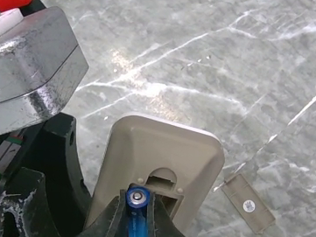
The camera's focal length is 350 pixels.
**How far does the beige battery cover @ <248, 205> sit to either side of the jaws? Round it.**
right 4 in

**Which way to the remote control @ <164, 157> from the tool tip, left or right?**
right

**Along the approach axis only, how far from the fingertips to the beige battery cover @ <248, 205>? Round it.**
4 in

